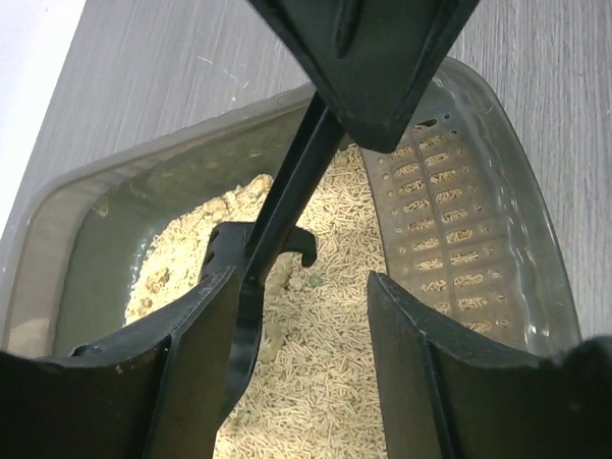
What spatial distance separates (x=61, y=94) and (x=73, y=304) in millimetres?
404

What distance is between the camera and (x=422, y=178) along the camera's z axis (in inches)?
7.63

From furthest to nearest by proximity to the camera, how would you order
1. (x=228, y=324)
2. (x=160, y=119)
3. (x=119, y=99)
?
(x=119, y=99)
(x=160, y=119)
(x=228, y=324)

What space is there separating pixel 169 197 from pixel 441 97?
0.814 feet

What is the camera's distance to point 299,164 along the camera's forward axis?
0.137 meters

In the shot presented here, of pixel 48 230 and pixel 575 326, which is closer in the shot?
pixel 575 326

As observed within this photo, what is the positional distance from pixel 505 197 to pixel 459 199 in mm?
19

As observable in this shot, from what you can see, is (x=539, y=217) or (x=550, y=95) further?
(x=550, y=95)

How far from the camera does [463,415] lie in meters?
0.061

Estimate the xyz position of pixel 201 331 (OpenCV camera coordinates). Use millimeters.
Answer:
(-26, 25, 97)

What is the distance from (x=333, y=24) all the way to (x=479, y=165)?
116 mm

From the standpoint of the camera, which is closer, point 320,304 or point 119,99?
point 320,304

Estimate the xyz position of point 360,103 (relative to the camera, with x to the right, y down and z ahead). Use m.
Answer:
(0.015, -0.035, 0.109)

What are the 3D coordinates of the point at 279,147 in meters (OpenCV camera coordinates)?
(-0.019, -0.060, 0.289)

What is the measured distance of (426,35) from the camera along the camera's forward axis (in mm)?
92

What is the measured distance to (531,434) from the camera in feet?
0.160

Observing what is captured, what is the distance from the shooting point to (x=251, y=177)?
32.9 centimetres

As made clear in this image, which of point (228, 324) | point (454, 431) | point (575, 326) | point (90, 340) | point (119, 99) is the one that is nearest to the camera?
point (454, 431)

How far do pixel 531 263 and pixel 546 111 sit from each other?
13.9 centimetres

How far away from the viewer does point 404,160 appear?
0.661 ft

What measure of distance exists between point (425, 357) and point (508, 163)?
0.434 ft

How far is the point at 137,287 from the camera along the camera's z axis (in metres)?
0.370

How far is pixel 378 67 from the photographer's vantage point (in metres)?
0.100
